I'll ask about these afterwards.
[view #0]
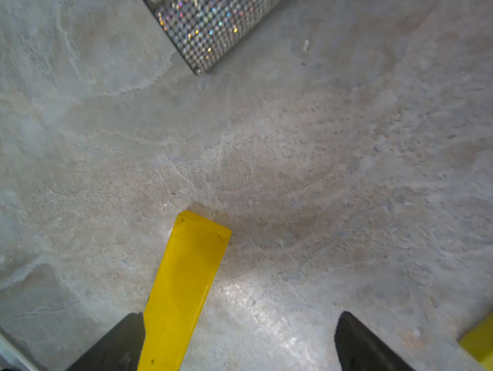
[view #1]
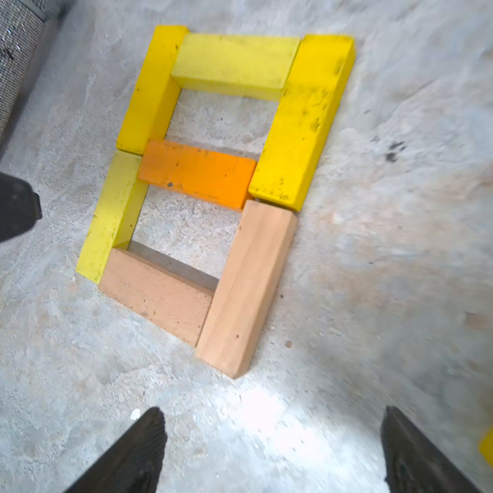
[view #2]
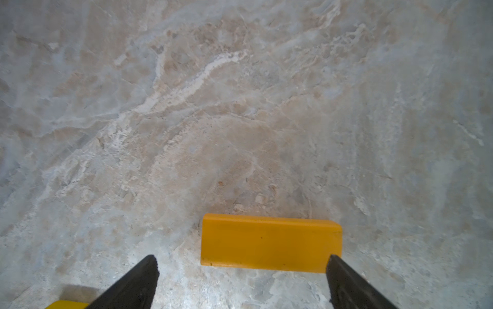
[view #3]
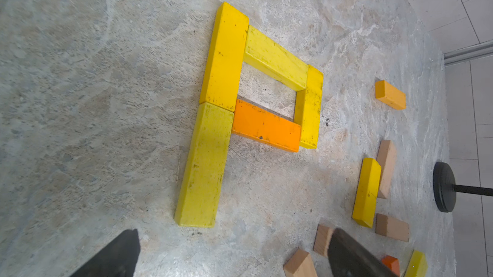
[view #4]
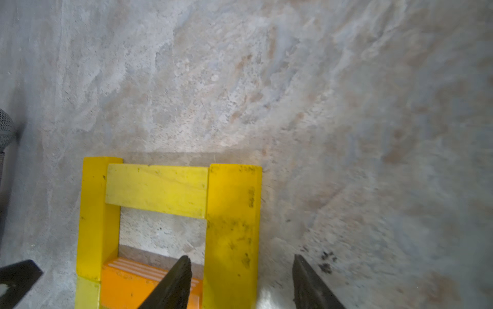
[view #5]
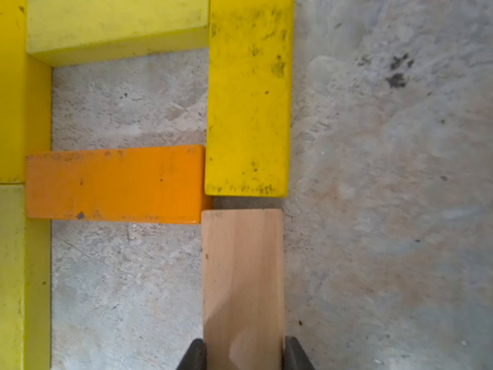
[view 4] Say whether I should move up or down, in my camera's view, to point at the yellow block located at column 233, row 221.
Move the hand up.
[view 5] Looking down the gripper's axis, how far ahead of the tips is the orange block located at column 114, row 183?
Something like 3.7cm.
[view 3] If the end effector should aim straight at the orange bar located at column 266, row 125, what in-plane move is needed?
Roughly 3.1cm right and 0.0cm up.
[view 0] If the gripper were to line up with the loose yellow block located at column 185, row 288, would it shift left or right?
I'm going with left.
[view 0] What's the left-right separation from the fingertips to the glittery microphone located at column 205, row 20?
I'd say 1.3cm left.
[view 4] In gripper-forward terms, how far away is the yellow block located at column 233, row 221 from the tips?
I'd say 1.3cm.
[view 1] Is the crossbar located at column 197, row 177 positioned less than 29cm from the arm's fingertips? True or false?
true
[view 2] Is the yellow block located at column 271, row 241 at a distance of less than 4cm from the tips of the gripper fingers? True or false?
true
